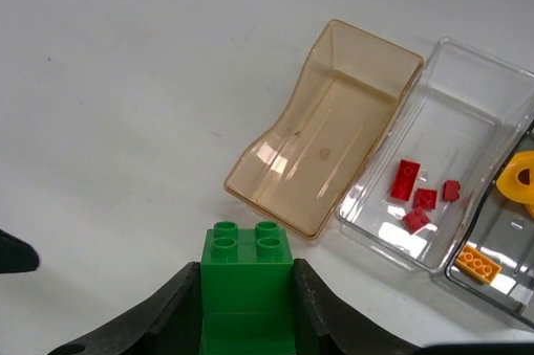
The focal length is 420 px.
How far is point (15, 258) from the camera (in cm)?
19.4
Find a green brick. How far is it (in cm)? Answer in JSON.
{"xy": [246, 263], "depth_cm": 13.9}
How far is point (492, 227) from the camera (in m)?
0.33
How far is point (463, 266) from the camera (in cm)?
32.1
